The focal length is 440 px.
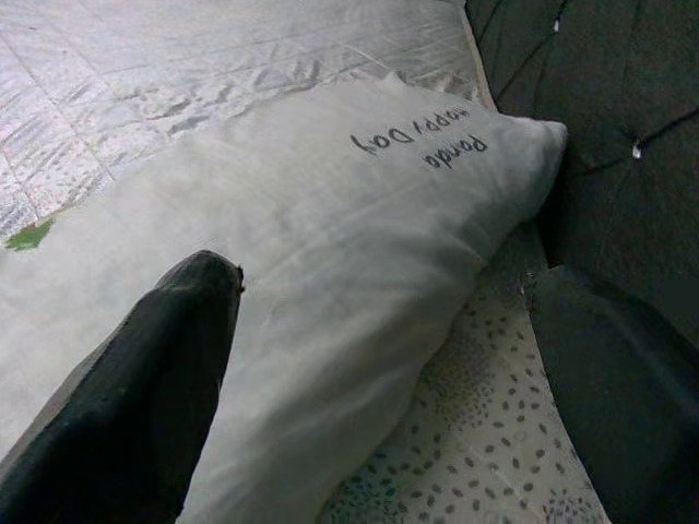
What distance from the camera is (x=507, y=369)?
1.361 feet

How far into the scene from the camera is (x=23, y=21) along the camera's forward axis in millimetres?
885

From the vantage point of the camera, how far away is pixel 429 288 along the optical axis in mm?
333

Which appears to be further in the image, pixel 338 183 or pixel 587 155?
pixel 587 155

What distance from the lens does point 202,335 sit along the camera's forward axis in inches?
2.97

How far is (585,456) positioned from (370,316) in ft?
0.701

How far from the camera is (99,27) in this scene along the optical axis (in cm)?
88.8

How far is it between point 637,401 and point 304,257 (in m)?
0.237

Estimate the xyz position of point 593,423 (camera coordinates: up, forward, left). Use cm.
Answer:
(-2.9, 7.8, -4.2)

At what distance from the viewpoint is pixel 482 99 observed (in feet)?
2.552

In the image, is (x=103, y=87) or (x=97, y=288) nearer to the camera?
(x=97, y=288)

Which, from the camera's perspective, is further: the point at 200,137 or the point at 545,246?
the point at 545,246

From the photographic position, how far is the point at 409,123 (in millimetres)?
406

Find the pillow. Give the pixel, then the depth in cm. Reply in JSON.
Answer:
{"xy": [359, 217], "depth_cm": 32.1}

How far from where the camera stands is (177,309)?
7.0 cm

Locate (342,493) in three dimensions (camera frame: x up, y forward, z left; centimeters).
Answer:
(-17.8, 33.9, 0.7)

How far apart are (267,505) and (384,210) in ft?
0.672

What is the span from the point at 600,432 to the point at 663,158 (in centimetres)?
33.8
